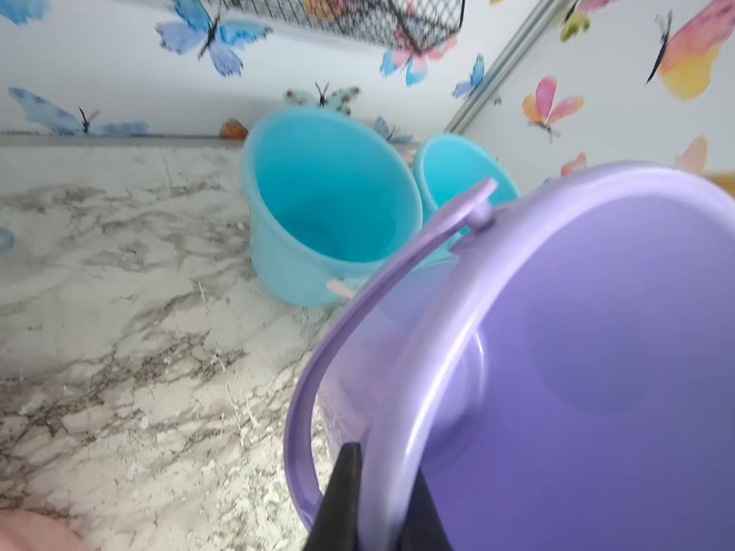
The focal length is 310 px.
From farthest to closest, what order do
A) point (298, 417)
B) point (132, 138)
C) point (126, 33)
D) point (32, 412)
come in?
1. point (132, 138)
2. point (126, 33)
3. point (32, 412)
4. point (298, 417)

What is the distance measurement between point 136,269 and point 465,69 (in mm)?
677

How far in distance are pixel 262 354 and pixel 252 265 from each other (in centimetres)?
12.0

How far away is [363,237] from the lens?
474 millimetres

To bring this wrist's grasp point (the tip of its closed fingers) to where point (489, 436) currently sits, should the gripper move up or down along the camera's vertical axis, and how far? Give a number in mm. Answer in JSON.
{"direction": "down", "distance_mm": 40}

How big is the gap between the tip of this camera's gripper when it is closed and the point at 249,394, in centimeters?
34.4

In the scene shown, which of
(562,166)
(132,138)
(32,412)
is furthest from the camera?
(562,166)

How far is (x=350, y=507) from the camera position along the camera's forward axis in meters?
0.065

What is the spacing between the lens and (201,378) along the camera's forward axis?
0.374 meters

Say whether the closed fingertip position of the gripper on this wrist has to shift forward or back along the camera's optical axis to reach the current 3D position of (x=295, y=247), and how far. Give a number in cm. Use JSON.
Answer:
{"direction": "forward", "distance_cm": 20.4}

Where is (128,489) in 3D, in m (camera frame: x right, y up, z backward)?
(-0.241, -0.203, -0.310)

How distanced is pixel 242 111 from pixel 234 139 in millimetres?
51

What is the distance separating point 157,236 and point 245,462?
29.5cm

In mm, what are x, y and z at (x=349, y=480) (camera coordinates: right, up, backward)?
(-4, -45, -72)

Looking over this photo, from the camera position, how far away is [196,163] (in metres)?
0.485

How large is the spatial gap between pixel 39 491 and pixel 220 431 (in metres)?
0.153

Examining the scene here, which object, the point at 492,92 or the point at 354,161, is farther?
the point at 492,92

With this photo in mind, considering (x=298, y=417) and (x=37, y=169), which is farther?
(x=37, y=169)

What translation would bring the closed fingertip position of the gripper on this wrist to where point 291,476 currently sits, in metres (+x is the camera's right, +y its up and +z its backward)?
(-0.031, -0.024, -0.029)

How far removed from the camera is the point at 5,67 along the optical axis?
0.352 metres

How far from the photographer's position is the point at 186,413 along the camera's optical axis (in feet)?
1.162

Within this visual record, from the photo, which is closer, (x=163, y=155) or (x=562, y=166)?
(x=163, y=155)

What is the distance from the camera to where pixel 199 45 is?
41.2 centimetres

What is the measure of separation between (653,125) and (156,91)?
0.765 meters

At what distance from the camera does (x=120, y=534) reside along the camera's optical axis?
29.5cm

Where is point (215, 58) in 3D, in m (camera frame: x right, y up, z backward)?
(-0.210, 0.281, -0.433)

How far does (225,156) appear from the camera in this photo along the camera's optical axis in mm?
513
